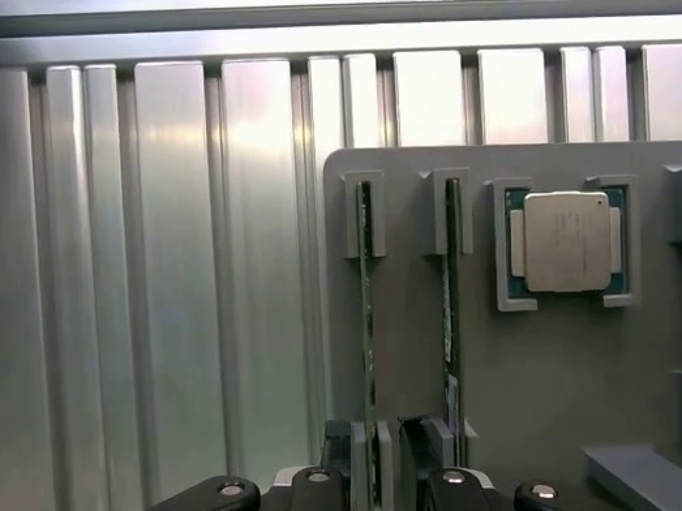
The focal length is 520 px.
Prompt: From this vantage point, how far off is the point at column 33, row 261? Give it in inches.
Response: Approx. 9.3 inches

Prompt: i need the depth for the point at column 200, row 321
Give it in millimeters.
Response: Approx. 237 millimeters

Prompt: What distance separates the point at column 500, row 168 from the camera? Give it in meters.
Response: Approx. 0.234 meters

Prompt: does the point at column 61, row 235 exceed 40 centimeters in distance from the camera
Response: Nope

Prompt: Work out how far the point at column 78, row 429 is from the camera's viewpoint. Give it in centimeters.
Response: Approx. 23.5 centimeters

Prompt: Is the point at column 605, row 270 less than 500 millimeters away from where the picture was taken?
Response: Yep

